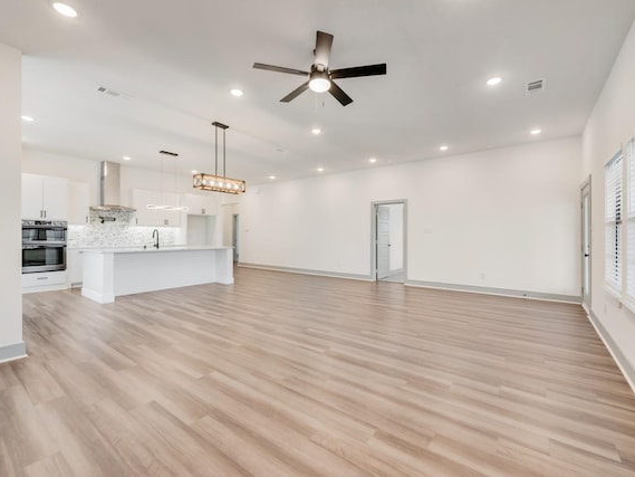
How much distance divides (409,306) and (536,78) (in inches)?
144

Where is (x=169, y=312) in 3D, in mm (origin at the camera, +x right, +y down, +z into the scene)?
(-2355, 1174, 4725)

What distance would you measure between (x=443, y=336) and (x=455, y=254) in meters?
3.47

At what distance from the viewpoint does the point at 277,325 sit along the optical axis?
13.3 feet

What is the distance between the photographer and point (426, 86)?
3.60 m

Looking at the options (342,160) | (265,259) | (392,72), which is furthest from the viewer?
(265,259)

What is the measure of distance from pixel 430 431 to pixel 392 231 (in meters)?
7.71

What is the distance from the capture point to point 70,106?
14.6 ft

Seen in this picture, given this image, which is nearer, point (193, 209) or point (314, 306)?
point (314, 306)

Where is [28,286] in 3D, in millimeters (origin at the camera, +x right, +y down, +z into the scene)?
(-5999, 1000, 6261)

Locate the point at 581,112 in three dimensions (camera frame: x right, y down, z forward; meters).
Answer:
(3.93, -1.87, 4.22)

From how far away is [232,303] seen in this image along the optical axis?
5321 mm

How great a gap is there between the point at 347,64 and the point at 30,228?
23.7 feet

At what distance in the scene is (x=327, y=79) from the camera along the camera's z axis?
261 centimetres

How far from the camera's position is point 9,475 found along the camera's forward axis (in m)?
1.55

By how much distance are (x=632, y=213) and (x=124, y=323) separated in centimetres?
580

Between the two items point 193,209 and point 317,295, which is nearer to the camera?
point 317,295

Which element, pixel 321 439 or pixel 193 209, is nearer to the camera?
pixel 321 439

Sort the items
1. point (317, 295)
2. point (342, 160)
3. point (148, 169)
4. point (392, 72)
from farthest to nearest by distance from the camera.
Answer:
point (148, 169)
point (342, 160)
point (317, 295)
point (392, 72)

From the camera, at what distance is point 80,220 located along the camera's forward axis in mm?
7313

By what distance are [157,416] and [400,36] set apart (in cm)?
369

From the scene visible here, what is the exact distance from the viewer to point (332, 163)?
25.1 feet

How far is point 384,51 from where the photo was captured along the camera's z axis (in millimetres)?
2960
